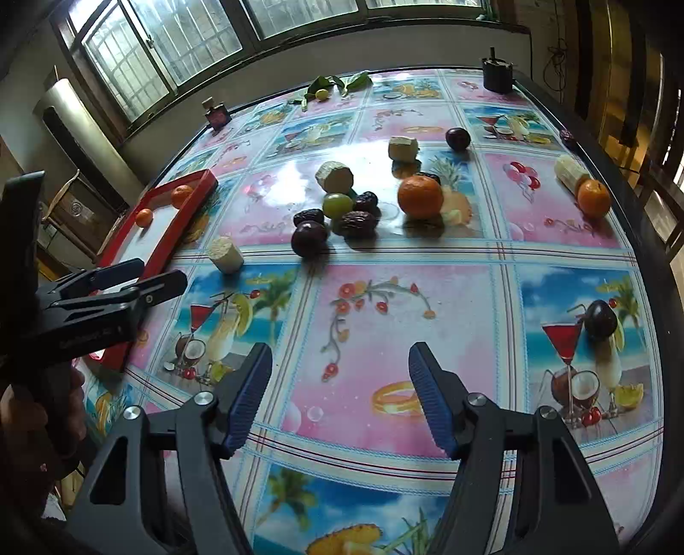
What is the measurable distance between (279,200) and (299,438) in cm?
23.2

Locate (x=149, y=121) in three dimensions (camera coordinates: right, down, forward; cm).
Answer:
(-130.9, -110.8, 120.7)

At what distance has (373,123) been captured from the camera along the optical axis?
0.320 meters

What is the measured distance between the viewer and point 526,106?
10.69 inches

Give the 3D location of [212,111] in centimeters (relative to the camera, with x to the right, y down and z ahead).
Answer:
(-32.8, -44.0, 51.7)

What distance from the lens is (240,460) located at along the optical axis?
0.136 meters

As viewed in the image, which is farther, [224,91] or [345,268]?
[224,91]

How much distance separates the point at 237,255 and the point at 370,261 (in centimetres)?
12.0

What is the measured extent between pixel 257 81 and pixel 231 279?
1.387m

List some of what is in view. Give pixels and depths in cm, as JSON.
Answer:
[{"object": "dark plum", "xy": [309, 239], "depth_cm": 20.1}, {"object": "big orange", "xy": [420, 197], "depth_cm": 18.3}, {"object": "green grape", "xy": [338, 204], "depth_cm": 21.6}]

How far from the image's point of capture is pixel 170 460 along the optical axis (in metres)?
0.142

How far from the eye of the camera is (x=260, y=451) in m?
0.137

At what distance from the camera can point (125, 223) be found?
1.178 ft

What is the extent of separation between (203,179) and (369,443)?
1.177 ft

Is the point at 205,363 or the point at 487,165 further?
the point at 487,165

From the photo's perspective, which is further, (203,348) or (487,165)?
(487,165)

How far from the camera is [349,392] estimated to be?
0.149 metres

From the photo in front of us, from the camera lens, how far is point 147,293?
0.134 m
